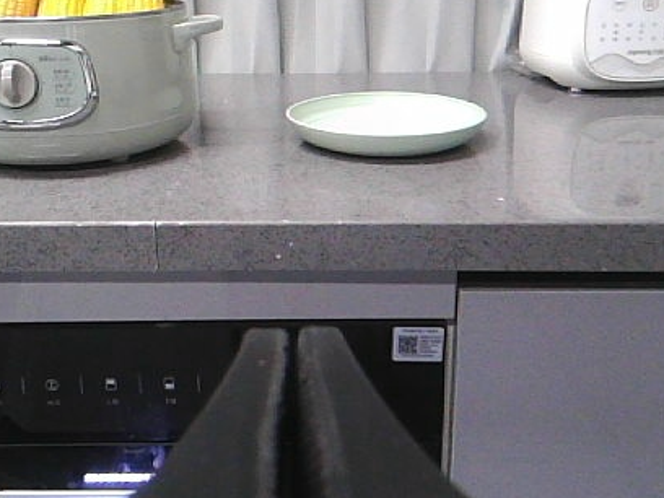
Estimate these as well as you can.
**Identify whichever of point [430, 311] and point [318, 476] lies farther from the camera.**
point [430, 311]

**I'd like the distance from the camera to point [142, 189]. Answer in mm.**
around 665 millimetres

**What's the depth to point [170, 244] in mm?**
around 597 millimetres

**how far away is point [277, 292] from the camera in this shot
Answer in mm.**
around 628 millimetres

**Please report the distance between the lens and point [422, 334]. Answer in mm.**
around 648 millimetres

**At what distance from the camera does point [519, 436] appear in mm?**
around 681 millimetres

